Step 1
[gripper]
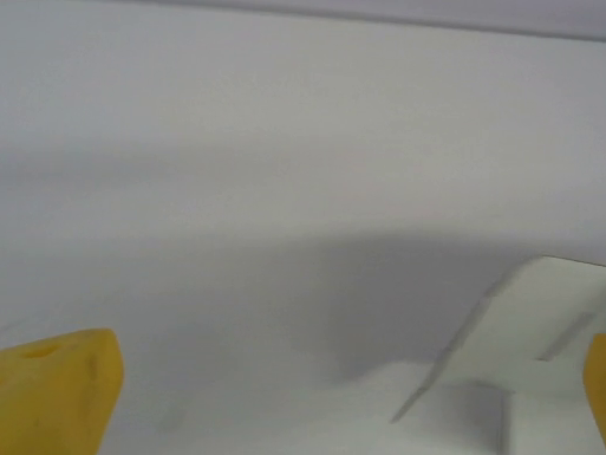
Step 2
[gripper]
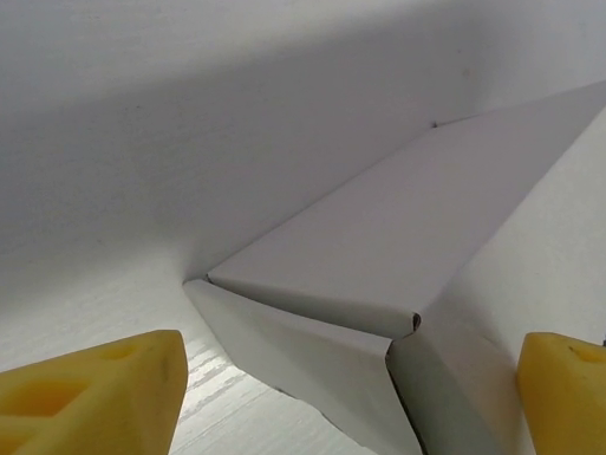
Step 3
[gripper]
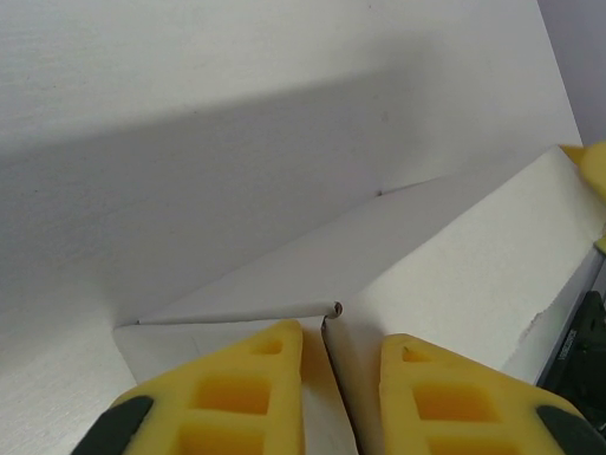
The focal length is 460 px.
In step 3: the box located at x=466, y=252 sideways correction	Right: 32 mm.
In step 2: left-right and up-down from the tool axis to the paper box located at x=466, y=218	Right: 27 mm and up: 14 mm.
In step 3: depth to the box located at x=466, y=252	130 mm.
